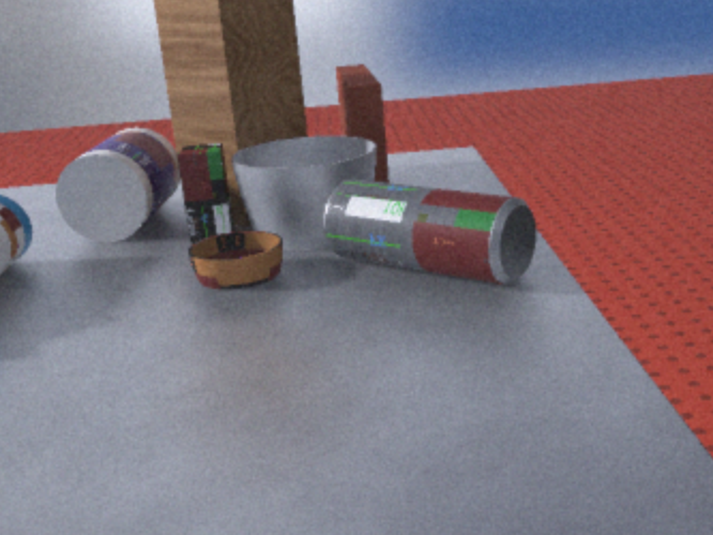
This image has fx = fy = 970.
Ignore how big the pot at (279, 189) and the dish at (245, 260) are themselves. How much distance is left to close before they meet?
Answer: 1.7 centimeters
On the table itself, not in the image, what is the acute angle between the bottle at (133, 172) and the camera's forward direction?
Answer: 7°
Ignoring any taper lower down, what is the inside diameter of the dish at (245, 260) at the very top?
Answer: 5.7 centimeters
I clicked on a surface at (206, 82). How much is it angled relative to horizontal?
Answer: 90°
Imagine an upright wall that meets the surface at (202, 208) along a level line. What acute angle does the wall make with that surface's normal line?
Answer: 90°
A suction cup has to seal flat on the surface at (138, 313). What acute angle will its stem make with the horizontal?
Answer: 90°
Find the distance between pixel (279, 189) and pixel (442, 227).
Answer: 13.6 centimeters
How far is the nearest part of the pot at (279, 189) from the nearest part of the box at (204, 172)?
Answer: 0.6 centimeters
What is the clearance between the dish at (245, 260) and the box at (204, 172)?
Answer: 3.7 centimeters
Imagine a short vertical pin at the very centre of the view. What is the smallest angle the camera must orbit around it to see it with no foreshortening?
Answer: 19°
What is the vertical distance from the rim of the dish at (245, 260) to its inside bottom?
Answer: 1.9 centimeters
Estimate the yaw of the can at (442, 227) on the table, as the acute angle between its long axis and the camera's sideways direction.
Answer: 38°
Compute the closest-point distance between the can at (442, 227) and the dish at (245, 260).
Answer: 2.8 centimeters
